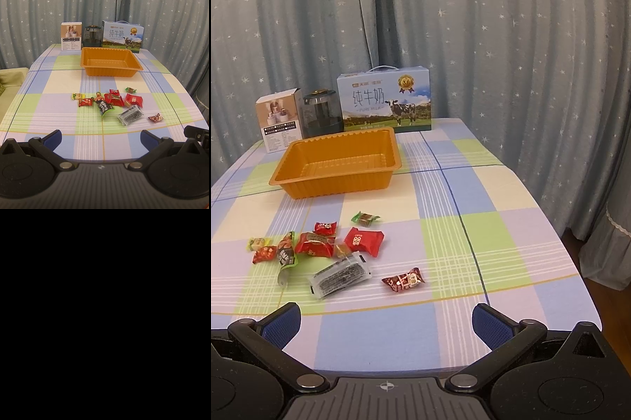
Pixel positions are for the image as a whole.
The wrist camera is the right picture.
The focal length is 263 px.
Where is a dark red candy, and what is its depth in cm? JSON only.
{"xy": [404, 279], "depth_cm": 34.5}
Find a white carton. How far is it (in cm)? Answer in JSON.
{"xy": [279, 121], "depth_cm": 71.3}
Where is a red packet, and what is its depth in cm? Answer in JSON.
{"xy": [363, 241], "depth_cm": 39.5}
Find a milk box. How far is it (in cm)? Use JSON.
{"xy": [385, 100], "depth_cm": 70.1}
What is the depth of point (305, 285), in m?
0.372
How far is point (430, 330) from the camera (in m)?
0.302
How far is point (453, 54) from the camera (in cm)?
74.6
